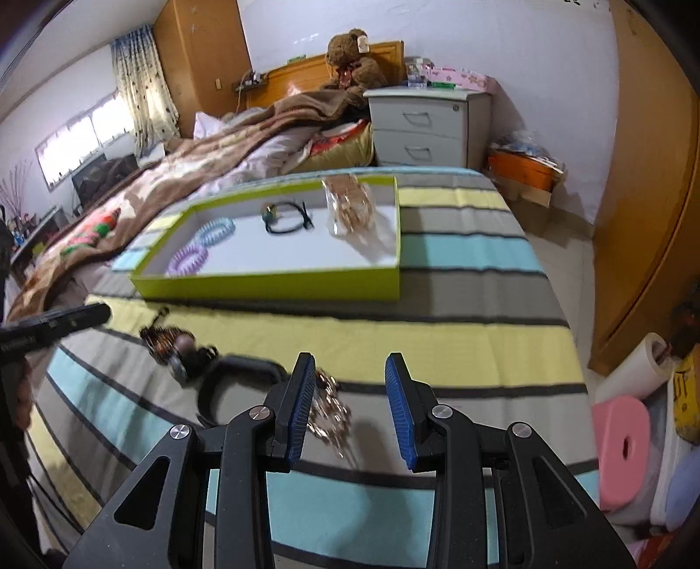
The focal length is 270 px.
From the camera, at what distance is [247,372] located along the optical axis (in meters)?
0.15

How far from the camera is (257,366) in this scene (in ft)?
0.49

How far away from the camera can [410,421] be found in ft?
0.24

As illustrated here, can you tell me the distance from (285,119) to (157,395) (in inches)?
39.25

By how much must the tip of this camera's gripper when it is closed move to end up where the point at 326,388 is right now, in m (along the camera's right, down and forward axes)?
(-0.013, 0.018, 0.021)

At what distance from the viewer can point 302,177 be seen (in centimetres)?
38.6

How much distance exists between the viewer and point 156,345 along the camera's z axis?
0.600 feet

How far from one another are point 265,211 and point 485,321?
25.9 cm

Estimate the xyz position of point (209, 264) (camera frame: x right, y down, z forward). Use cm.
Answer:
(-14.6, -3.1, 25.6)

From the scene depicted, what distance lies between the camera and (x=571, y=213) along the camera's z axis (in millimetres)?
929

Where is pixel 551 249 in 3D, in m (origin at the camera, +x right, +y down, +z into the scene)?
(0.870, -0.191, 0.904)

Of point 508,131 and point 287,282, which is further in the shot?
point 508,131

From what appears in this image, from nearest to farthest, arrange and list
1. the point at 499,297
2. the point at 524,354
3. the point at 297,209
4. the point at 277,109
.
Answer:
the point at 524,354, the point at 499,297, the point at 297,209, the point at 277,109

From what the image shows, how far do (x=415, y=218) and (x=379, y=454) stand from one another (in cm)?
22.0

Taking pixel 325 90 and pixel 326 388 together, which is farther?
pixel 325 90

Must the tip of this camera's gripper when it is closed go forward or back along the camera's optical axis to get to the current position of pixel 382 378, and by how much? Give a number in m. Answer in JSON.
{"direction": "forward", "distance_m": 0.022}

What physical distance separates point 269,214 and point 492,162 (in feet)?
3.30

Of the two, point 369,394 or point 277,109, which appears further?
point 277,109

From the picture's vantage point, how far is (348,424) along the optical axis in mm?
134

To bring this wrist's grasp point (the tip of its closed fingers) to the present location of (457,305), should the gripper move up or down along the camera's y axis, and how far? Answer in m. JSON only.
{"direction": "up", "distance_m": 0.028}

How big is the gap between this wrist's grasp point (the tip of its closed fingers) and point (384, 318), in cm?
6.0

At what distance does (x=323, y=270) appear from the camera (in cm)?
17.5

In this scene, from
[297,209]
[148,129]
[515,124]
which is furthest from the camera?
[148,129]

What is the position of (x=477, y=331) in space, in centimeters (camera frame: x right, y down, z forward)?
(8.5, 2.4, 16.1)

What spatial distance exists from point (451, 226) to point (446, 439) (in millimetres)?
220

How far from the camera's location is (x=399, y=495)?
10.3 centimetres

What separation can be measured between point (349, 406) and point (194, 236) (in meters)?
0.30
